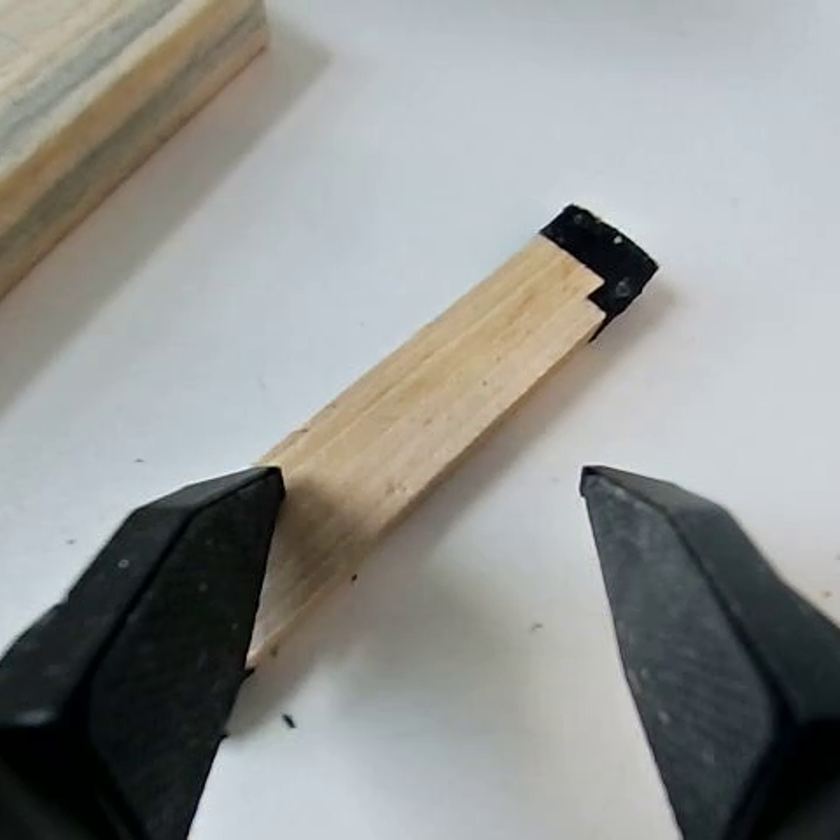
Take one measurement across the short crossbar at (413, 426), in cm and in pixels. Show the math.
Real span ≈ 2.7 cm
Endpoints: (363, 376), (453, 467)
Apparent span = √((453 − 363)² + (467 − 376)²) = 128 px
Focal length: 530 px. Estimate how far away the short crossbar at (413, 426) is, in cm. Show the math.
Distance = focal length × real span ÷ apparent span = 530 × 2.7 ÷ 128 = 11.2 cm
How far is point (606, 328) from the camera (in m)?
0.129
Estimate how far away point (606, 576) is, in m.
0.086
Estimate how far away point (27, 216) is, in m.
0.121
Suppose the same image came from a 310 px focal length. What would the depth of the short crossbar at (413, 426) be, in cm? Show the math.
Distance = focal length × real span ÷ apparent span = 310 × 2.7 ÷ 128 = 6.5 cm
